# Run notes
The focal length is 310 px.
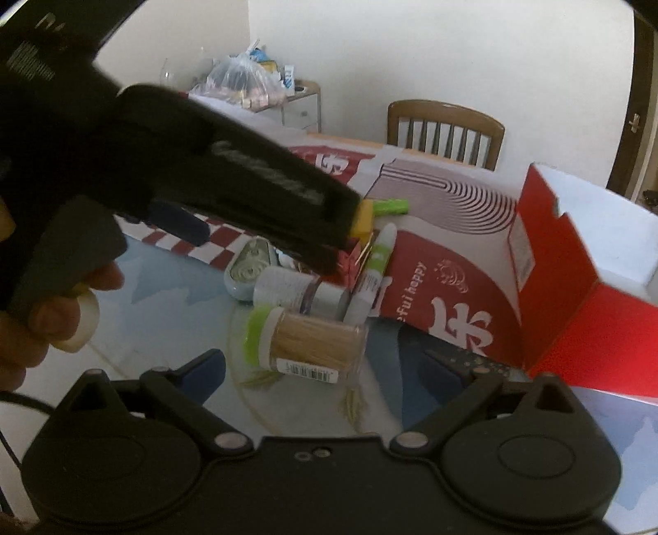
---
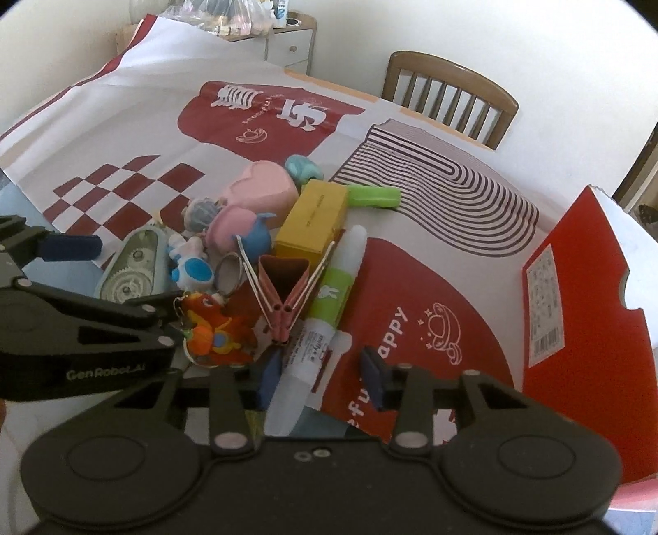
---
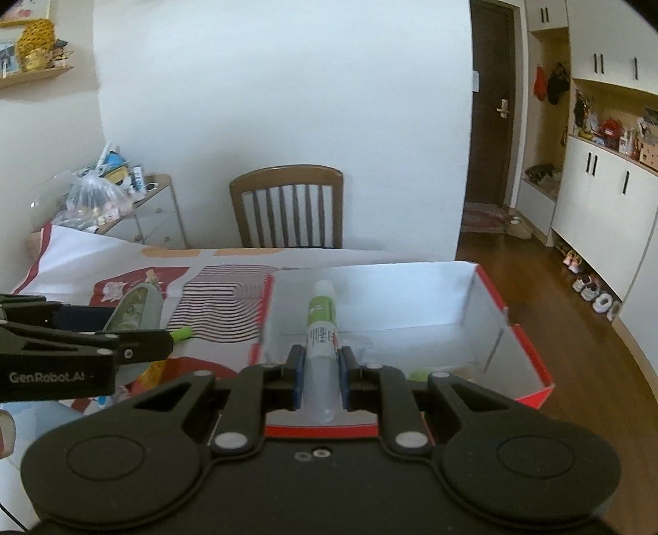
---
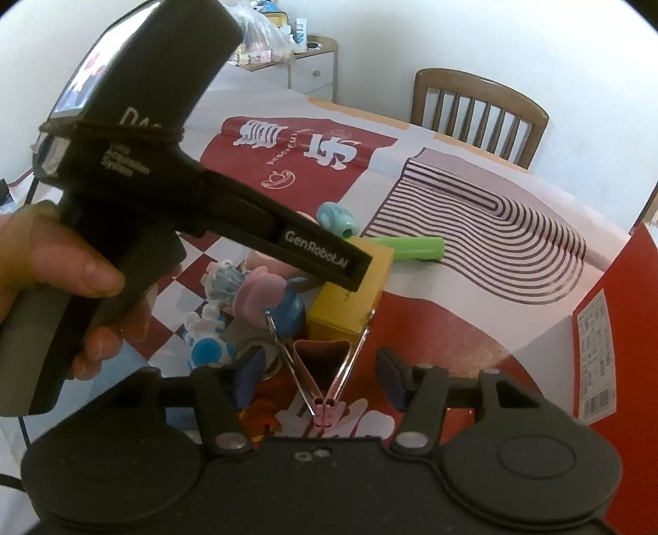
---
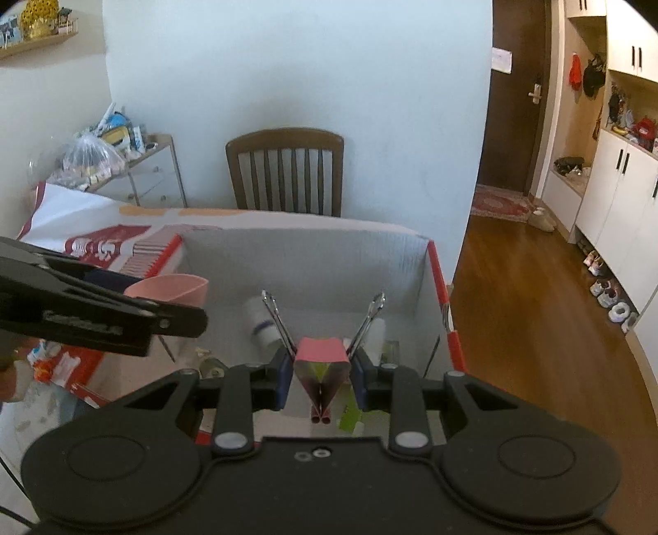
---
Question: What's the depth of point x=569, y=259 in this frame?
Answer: 67.7 in

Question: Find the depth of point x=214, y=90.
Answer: 39.5 in

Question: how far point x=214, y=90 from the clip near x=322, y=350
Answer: 49.7 in

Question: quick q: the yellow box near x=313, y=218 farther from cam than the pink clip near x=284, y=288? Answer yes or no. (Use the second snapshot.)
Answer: Yes

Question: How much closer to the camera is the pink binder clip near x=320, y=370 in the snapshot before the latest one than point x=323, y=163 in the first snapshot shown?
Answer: 14.2 in

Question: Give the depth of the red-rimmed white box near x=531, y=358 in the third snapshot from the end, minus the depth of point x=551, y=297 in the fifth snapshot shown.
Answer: -47.2 in

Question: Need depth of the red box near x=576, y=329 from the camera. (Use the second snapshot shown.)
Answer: 5.6 in

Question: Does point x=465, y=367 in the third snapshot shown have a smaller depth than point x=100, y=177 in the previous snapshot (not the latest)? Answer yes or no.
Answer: No

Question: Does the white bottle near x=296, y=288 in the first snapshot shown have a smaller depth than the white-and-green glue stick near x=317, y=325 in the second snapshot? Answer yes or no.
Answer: No

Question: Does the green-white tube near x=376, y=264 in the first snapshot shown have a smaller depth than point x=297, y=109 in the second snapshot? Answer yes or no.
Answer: Yes

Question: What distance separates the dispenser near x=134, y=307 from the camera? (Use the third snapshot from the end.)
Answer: 7.1 in

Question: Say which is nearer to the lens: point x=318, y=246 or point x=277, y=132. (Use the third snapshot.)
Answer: Point x=277, y=132

